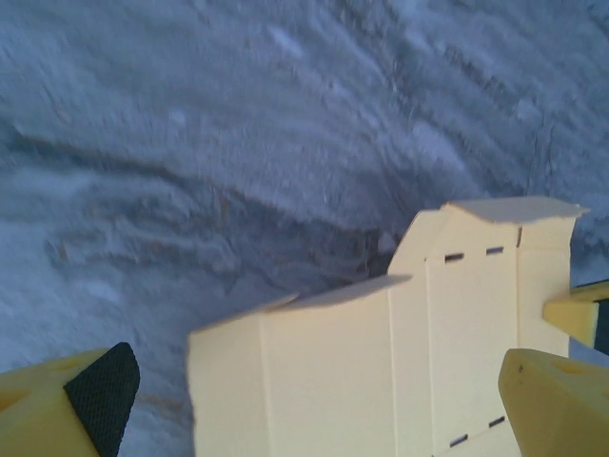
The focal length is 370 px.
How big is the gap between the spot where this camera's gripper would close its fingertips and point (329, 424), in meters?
0.17

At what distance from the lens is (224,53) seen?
26.7cm

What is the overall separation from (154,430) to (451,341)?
209 mm

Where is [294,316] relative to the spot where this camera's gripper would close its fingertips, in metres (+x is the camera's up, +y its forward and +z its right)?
(-0.017, 0.132, -0.010)

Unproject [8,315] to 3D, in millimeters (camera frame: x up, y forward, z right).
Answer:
(-42, 180, -147)

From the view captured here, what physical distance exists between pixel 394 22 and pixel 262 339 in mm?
324

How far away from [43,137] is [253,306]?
0.501 ft

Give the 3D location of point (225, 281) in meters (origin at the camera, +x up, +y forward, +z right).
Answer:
(-0.033, 0.233, -0.052)

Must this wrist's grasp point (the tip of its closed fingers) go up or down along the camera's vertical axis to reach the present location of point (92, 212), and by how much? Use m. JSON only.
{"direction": "up", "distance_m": 0.044}

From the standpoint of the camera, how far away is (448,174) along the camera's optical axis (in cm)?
35.3

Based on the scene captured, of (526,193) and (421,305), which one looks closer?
(421,305)

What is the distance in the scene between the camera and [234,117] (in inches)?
10.24

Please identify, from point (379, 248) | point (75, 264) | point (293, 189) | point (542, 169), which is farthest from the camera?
point (542, 169)

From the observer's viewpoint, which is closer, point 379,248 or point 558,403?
point 558,403

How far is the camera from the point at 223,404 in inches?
8.36

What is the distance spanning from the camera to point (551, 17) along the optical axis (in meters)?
0.53

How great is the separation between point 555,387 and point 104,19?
288mm

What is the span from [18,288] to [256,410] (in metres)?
0.14

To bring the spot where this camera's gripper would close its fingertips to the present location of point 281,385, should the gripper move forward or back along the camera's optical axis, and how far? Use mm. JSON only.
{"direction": "forward", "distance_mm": 128}

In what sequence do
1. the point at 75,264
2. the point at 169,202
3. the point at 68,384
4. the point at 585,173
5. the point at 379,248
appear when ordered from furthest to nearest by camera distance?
1. the point at 585,173
2. the point at 379,248
3. the point at 169,202
4. the point at 75,264
5. the point at 68,384

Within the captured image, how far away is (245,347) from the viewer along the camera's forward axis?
0.22 meters

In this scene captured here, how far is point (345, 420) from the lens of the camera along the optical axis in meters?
0.24

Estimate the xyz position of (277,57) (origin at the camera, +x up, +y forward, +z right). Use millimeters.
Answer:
(133, 288, -25)

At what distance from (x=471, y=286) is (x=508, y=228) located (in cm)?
5.5

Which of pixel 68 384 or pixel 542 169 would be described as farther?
pixel 542 169

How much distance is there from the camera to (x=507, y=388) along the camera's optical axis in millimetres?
90

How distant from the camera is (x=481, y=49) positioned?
42.7cm
